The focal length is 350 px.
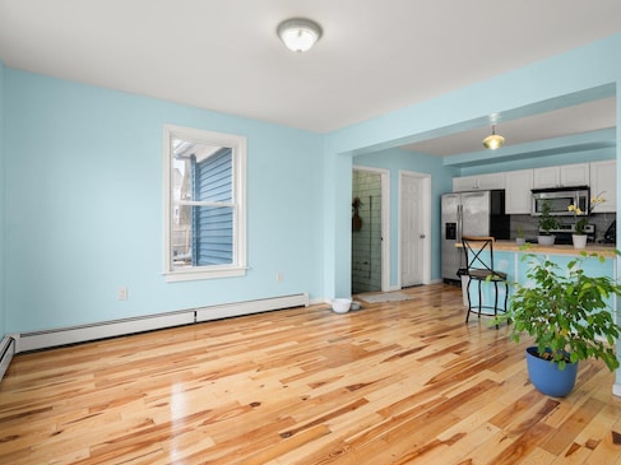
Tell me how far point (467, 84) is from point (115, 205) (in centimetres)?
358

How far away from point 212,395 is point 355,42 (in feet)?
8.78

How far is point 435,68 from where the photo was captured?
9.42ft

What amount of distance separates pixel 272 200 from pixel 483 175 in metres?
4.30

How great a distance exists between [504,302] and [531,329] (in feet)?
7.09

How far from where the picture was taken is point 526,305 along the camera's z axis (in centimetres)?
228

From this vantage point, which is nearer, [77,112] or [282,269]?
[77,112]

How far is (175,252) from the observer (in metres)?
3.94

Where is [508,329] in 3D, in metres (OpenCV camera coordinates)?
(2.18, 1.07, 3.75)

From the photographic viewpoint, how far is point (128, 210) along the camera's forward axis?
3.59 m

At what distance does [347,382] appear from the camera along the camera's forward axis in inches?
97.7

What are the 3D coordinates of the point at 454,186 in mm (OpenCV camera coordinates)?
(2948, -930, 7000)

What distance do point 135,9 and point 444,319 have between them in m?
4.12

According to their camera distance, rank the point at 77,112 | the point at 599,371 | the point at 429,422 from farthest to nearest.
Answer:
the point at 77,112, the point at 599,371, the point at 429,422

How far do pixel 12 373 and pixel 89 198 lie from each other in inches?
62.4

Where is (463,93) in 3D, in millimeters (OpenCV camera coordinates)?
(1439, -1300, 3226)

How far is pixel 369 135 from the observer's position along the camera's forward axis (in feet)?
14.1

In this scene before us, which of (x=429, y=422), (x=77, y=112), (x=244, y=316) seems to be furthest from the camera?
(x=244, y=316)

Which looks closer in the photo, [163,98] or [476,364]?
[476,364]

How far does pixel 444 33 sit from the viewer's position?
2392 millimetres

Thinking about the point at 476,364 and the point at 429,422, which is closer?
the point at 429,422

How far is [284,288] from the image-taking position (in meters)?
4.67

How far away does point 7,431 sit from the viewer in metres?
1.94
